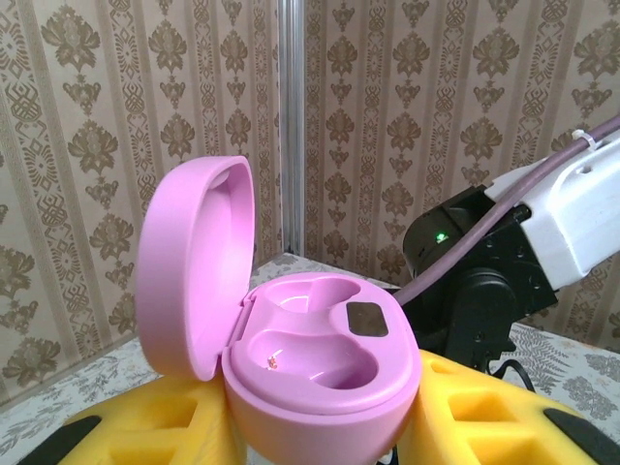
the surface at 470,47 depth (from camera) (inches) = 24
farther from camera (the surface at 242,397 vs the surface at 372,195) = surface at 372,195
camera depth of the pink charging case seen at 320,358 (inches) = 3
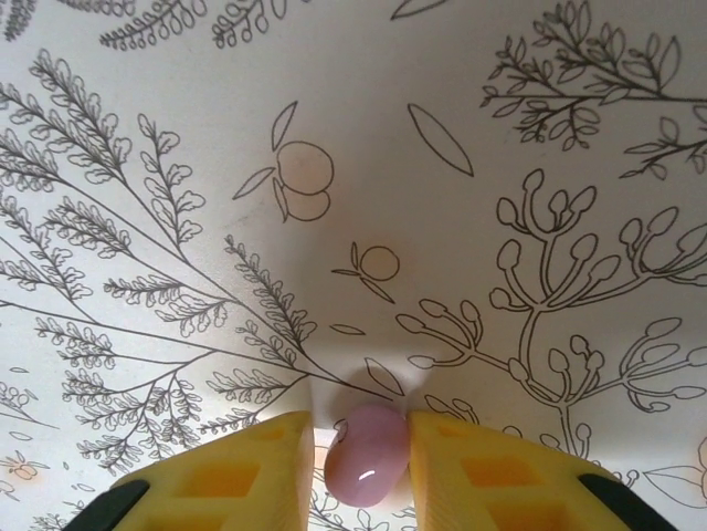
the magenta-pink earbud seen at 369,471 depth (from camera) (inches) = 3
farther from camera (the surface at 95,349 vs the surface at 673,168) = surface at 95,349
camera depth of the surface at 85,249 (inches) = 3
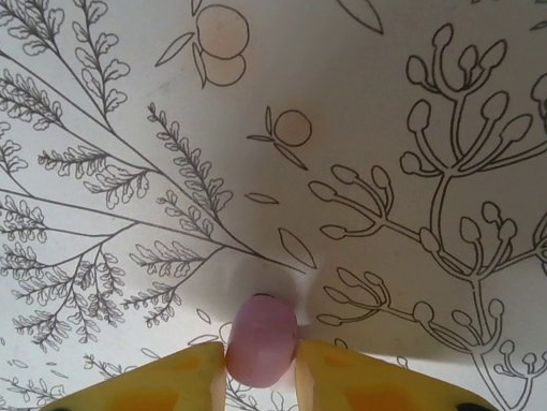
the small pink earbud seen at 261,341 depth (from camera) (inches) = 4
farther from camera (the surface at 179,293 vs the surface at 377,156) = surface at 179,293
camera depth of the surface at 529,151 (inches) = 3
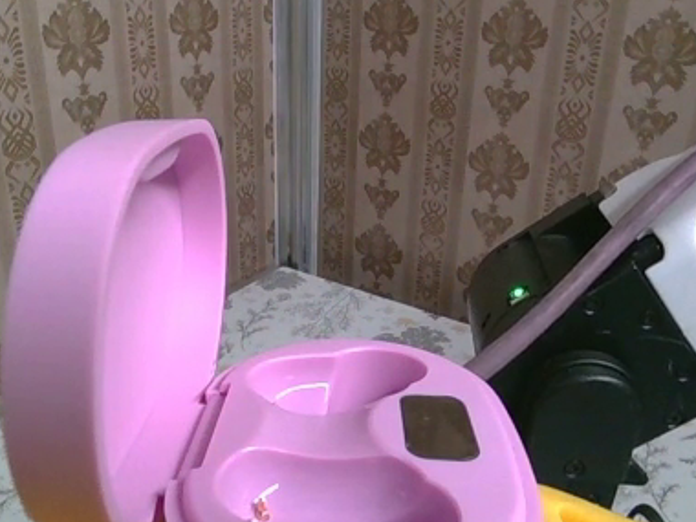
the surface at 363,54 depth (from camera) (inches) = 32
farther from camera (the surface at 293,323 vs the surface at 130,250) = surface at 293,323
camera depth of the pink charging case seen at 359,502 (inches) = 3
